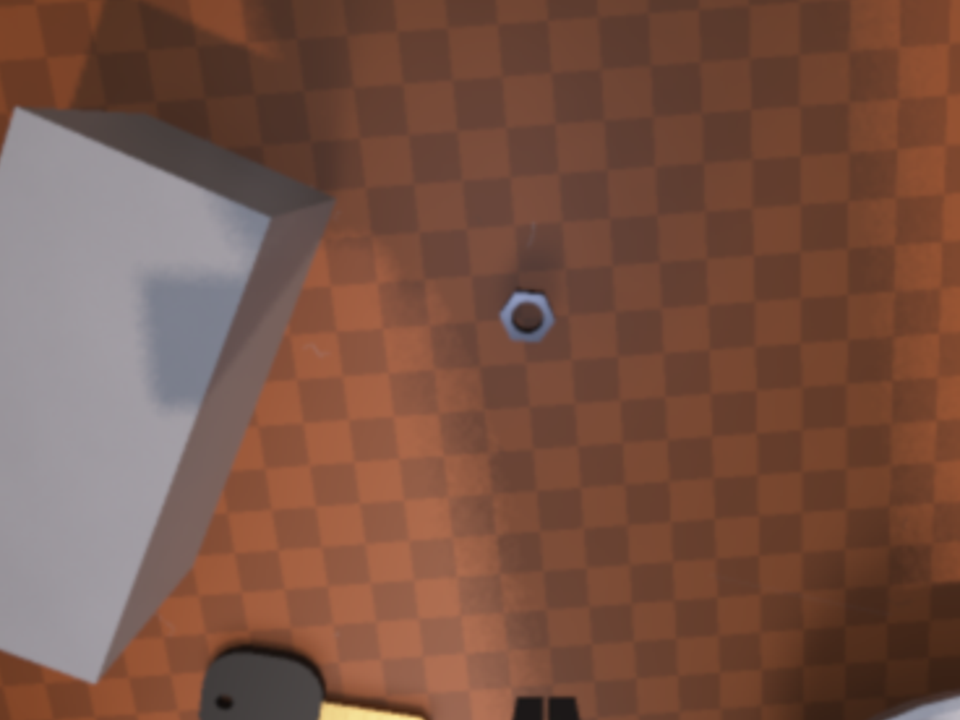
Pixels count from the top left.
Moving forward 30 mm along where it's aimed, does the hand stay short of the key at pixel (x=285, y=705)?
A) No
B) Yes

B

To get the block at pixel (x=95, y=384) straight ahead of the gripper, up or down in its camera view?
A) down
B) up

B

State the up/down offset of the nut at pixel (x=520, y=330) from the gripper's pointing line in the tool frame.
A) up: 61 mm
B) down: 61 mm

A

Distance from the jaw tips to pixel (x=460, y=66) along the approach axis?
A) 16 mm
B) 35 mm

B

